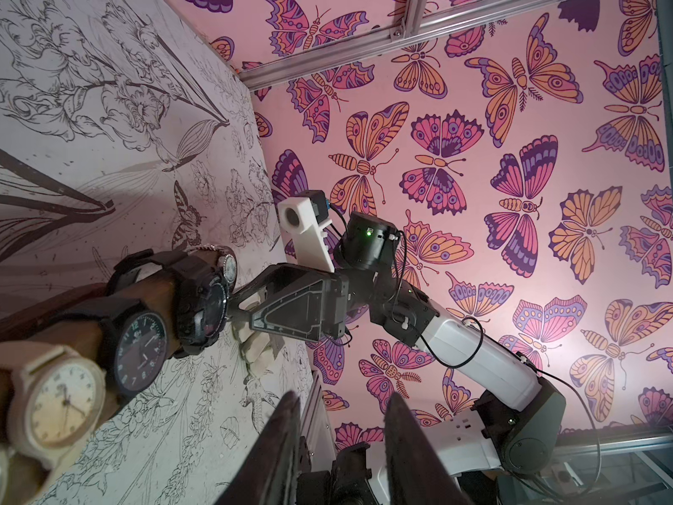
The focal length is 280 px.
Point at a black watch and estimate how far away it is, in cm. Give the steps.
Location: (132, 353)
Opposite edges: (93, 298), (155, 379)
Size in pixels = sqrt((155 - 93)^2 + (379 - 298)^2) = 102 px
Real size ≈ 5.2 cm
Depth = focal length * real size / size in pixels = 280 * 5.2 / 102 = 14.3 cm
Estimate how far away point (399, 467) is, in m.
0.07
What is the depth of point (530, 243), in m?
0.69
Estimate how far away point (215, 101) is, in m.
0.50
